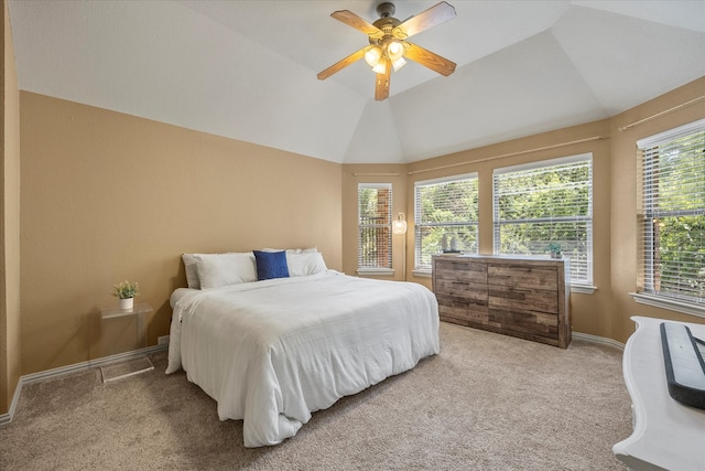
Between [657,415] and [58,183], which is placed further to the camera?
[58,183]

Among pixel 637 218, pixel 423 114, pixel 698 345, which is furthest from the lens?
pixel 423 114

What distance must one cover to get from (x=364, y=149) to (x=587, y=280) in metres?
3.48

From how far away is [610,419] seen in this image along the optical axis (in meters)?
1.95

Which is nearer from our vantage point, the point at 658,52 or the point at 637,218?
the point at 658,52

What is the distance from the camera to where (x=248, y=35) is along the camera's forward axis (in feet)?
9.34

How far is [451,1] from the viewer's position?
2426mm

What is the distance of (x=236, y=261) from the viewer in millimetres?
3383

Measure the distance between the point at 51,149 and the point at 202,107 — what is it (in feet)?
4.47

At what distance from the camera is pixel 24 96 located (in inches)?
99.9

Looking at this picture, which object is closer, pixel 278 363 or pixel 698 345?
pixel 698 345

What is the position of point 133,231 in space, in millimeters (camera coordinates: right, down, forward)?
(-2213, -45, 3074)

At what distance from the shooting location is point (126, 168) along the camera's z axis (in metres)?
3.03

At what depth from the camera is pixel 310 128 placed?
425cm

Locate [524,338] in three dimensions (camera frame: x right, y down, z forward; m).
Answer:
(1.93, 1.15, 3.41)

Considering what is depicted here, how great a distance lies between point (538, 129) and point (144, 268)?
4774mm

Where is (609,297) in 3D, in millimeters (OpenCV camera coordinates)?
(2792, 669, 3297)

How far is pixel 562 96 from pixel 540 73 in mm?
390

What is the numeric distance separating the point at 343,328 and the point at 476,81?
3.18 metres

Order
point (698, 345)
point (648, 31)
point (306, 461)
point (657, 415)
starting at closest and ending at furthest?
point (657, 415) < point (698, 345) < point (306, 461) < point (648, 31)

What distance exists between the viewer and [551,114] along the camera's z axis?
353 cm

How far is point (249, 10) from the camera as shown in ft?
8.27

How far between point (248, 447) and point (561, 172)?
4.16m
